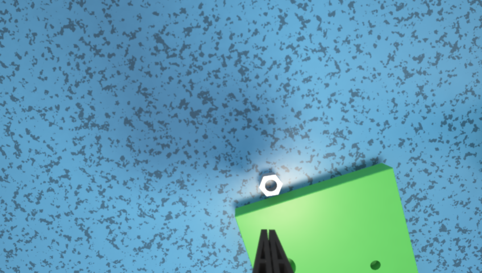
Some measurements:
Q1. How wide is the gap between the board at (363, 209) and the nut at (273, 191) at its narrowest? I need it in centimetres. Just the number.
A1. 0.4

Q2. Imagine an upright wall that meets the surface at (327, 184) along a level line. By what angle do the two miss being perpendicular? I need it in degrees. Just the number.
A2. 90

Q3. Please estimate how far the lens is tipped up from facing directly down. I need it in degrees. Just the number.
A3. 8

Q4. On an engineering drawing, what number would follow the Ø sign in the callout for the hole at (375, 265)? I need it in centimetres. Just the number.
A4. 0.8

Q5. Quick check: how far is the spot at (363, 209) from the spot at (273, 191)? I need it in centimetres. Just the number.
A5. 7.0

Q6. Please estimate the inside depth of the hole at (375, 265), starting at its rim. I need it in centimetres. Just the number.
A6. 0.6

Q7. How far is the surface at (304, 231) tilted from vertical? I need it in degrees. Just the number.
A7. 90

